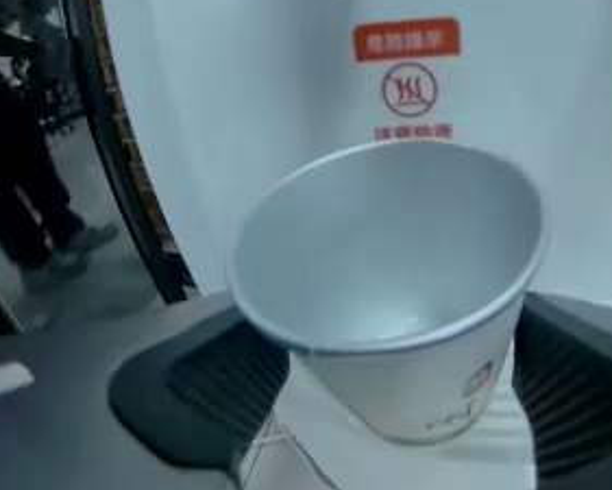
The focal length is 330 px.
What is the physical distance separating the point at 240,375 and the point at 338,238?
0.155 feet

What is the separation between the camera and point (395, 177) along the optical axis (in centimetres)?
9.5

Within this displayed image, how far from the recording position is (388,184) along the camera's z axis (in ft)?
0.32

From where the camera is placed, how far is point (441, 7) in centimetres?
21.7

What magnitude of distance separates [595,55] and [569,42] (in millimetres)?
30

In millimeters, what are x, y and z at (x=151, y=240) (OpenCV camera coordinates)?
(-276, 2, 608)

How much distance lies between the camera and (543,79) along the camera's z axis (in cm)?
21.5

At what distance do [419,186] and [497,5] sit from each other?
0.24 meters

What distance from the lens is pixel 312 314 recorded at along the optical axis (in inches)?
4.24

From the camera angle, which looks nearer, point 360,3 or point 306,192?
point 306,192

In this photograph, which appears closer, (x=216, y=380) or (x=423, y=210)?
(x=216, y=380)

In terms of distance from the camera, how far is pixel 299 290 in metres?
0.10

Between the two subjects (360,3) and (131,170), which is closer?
(360,3)

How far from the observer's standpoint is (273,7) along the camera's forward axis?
0.907ft

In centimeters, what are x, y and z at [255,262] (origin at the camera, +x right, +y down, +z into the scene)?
(-1.3, 0.5, 9.2)

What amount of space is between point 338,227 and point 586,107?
0.948 feet

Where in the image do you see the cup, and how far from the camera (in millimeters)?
[397, 290], 111 millimeters

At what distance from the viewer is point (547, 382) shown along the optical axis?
66 millimetres
